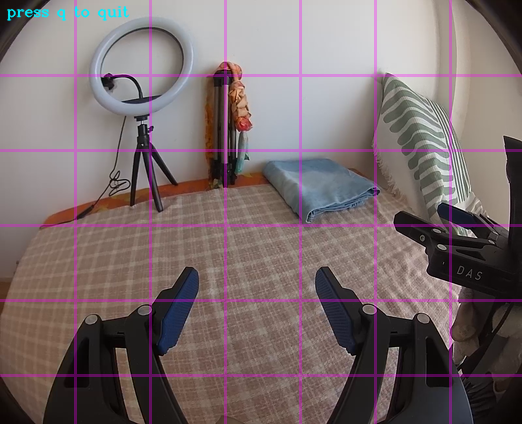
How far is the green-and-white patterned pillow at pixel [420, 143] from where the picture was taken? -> 40.9 cm
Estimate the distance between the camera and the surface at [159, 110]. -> 35.9 cm
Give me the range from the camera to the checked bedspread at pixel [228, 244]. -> 32.4 cm
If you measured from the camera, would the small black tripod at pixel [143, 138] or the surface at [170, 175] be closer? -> the small black tripod at pixel [143, 138]
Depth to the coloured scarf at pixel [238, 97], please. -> 36.6 cm
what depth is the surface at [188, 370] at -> 16.3 cm
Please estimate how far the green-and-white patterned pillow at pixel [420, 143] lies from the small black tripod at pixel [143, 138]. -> 70.7 cm
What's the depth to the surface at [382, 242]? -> 34.0 cm
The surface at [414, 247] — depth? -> 33.0 cm
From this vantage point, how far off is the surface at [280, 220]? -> 37.9 cm
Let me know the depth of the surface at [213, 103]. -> 38.5 cm
